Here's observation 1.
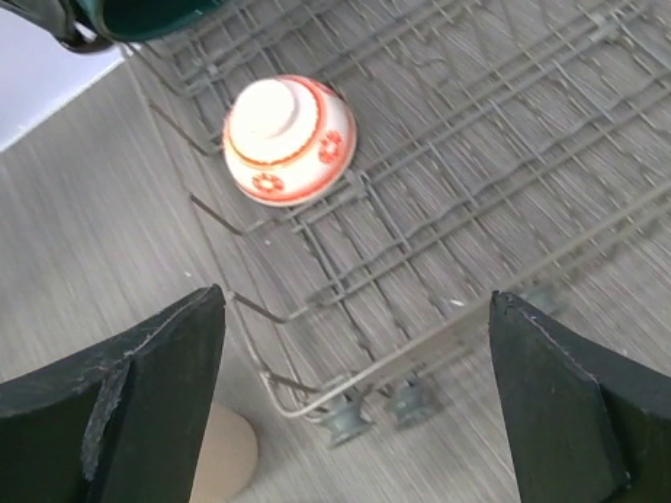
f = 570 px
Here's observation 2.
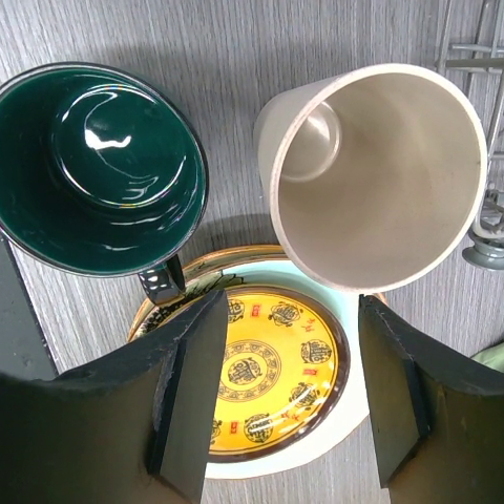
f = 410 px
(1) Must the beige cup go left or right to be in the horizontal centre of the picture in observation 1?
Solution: right
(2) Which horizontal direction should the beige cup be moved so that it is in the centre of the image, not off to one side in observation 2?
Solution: left
